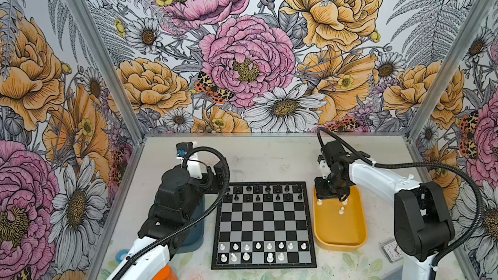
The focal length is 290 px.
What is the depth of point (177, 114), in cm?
119.8
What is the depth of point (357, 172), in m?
0.700
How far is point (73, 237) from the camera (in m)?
0.849
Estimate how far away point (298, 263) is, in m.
0.864
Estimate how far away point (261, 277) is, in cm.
86.0
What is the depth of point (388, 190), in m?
0.602
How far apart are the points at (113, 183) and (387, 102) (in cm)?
111.4
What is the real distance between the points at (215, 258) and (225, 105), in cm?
59.4
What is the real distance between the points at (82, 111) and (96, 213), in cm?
34.1
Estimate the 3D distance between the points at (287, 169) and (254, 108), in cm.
28.7
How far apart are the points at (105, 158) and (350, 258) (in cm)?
90.2
